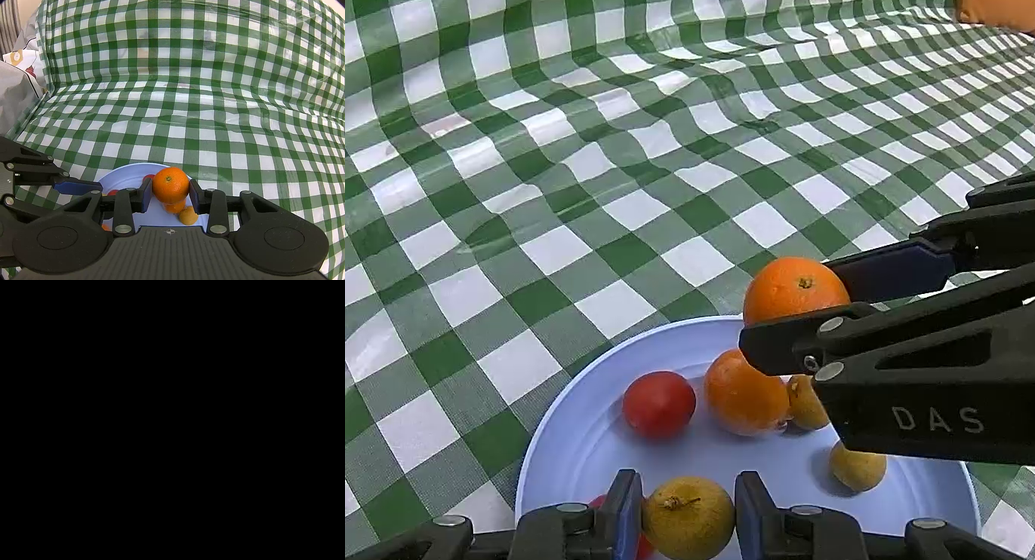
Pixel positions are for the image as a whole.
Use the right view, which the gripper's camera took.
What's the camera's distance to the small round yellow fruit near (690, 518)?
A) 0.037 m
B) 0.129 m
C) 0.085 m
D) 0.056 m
B
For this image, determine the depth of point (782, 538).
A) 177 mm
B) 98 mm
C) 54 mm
B
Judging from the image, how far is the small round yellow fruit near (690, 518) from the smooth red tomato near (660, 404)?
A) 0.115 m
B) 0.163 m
A
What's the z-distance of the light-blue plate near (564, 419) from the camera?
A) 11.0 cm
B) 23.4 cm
B
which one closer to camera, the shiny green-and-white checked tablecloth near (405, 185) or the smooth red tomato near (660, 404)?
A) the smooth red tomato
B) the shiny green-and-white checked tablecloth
A
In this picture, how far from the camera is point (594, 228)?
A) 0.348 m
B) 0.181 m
A
